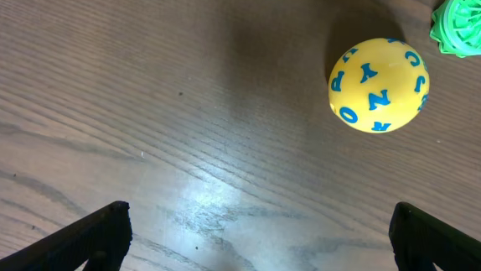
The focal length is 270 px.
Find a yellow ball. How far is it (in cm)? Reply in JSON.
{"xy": [378, 78], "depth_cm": 16.7}
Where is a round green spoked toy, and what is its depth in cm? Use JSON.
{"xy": [475, 18], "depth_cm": 19.9}
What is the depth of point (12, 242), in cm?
24.3
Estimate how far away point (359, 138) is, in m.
0.23
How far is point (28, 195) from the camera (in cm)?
23.9
